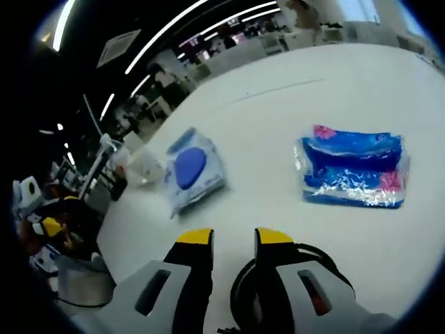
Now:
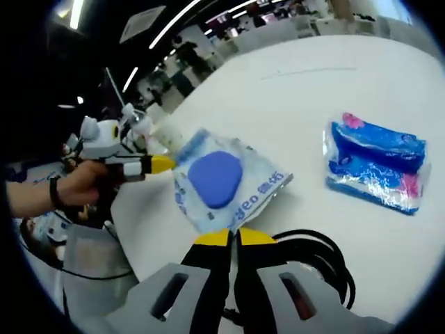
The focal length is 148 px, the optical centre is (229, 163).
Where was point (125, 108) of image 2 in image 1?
[102, 138]
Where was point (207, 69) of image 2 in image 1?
[181, 94]
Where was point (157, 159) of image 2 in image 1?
moved
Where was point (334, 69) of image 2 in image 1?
[303, 83]
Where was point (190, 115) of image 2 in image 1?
[165, 144]
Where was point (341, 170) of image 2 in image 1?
[317, 182]
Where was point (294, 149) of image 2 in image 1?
[268, 169]
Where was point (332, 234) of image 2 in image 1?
[317, 244]
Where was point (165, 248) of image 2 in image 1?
hidden
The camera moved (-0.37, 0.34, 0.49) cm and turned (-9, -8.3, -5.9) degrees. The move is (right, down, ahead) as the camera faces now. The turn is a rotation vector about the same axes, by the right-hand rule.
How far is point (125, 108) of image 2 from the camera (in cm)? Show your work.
Same point in image 1: (102, 138)
Lens distortion: too large to triangulate
Depth ≈ 29.2 cm
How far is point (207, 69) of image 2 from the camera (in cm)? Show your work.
Same point in image 1: (181, 94)
Lens distortion: too large to triangulate
Depth ≈ 305.2 cm
